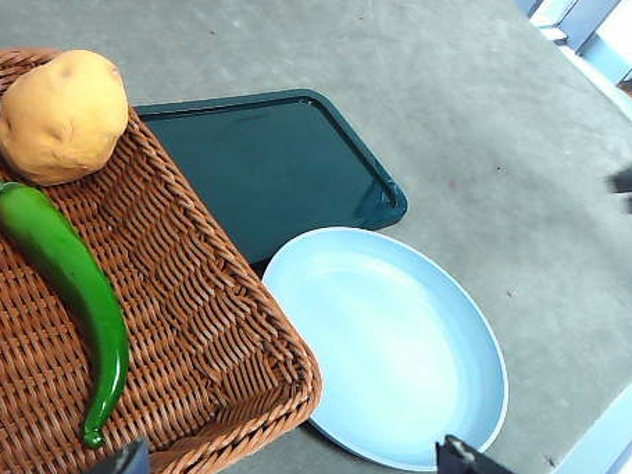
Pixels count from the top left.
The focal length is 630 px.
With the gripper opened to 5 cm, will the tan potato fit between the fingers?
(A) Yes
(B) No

B

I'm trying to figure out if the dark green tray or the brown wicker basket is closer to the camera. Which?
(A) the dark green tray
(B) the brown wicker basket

B

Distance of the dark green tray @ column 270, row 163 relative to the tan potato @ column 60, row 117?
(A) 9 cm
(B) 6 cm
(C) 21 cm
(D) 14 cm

C

